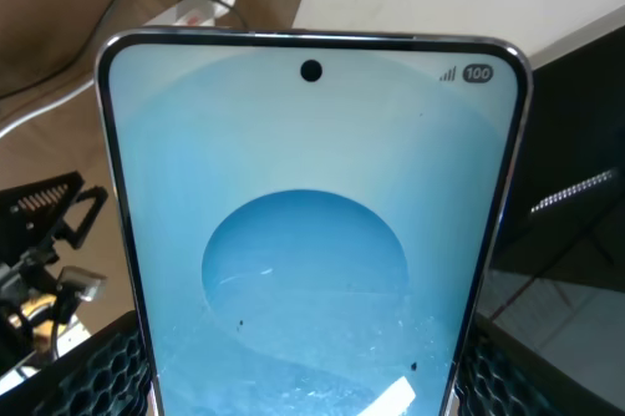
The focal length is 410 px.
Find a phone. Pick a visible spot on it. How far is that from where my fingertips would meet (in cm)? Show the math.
Where the fingertips would meet: at (294, 335), depth ≈ 9.5 cm
Phone: at (313, 147), depth ≈ 7.1 cm
Forward = object depth - fingertip depth = 7.1 - 9.5 = -2.4 cm
Right of the fingertips ≈ 0.4 cm
Down from the fingertips ≈ -4.2 cm
Total distance = √(forward² + right² + down²) = √((-2.4)² + 0.4² + (-4.2)²) = 4.9 cm
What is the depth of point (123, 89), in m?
0.068
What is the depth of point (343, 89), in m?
0.067
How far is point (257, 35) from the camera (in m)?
0.065
